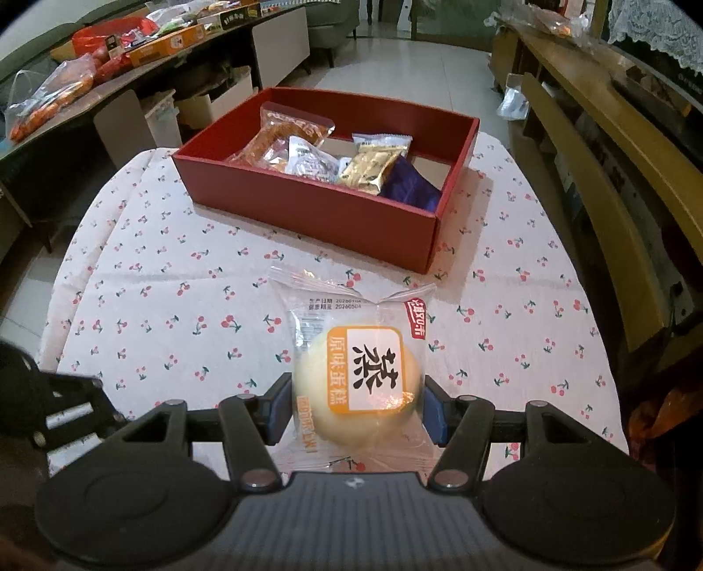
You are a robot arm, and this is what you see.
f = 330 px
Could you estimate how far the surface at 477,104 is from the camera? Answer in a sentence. The surface at 477,104 appears at a camera distance of 1.108 m.
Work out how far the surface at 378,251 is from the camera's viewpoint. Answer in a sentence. The estimated depth of the surface at 378,251 from the camera is 0.276 m.
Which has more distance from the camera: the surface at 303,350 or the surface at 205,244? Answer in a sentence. Checking the surface at 205,244 against the surface at 303,350, the farther from the camera turns out to be the surface at 205,244.
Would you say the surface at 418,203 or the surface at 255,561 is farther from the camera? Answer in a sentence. Out of the surface at 418,203 and the surface at 255,561, the one further from the camera is the surface at 418,203.
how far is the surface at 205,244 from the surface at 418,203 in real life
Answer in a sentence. In the real scene, the surface at 418,203 and the surface at 205,244 are separated by 0.214 m, point to point.
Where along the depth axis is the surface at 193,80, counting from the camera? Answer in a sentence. The surface at 193,80 sits 0.698 m from the camera.
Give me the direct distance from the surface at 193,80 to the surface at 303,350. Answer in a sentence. Going straight from the surface at 193,80 to the surface at 303,350 covers 0.993 m.
